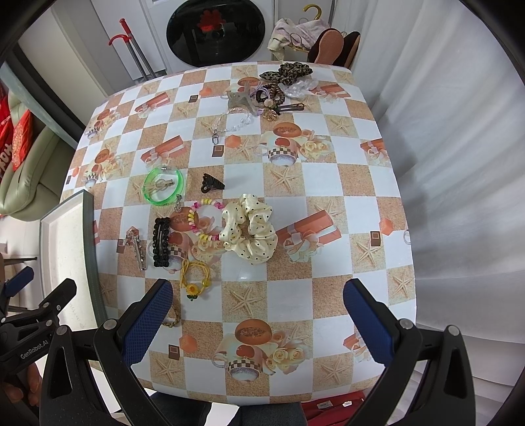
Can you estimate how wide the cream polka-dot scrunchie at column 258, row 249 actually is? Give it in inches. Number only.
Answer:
3.5
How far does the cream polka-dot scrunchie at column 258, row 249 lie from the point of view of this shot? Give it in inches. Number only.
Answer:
11.0
